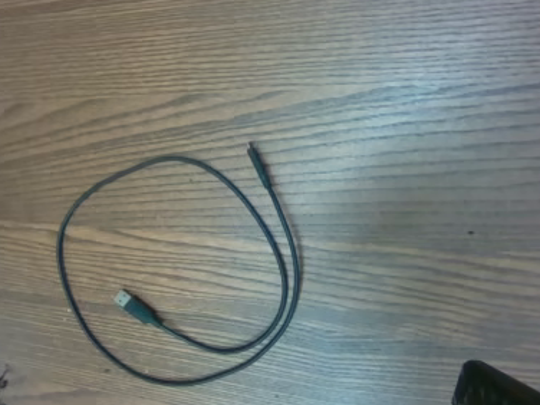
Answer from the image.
the small plug at [127, 300] depth value = 43 cm
